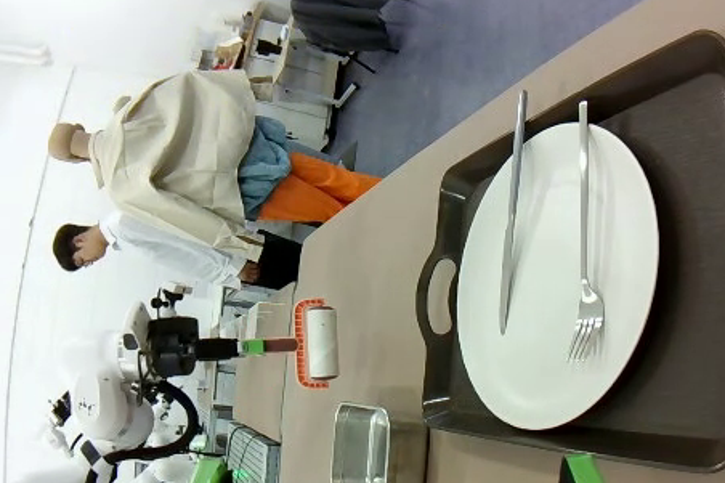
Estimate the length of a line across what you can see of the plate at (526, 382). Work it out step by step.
Actual size ~ 21.0 cm
Opposite edges: (525, 427), (578, 179)
Apparent size = sqrt((578 - 525)**2 + (427 - 179)**2) = 254 px
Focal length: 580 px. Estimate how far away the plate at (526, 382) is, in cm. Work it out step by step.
Distance from the camera = focal length * actual size / apparent size = 580 * 21.0 / 254 = 48.0 cm
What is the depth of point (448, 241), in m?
0.644
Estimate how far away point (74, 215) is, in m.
4.152
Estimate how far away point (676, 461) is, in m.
0.335
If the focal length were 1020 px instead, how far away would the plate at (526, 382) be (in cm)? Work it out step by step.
Distance from the camera = focal length * actual size / apparent size = 1020 * 21.0 / 254 = 84.3 cm
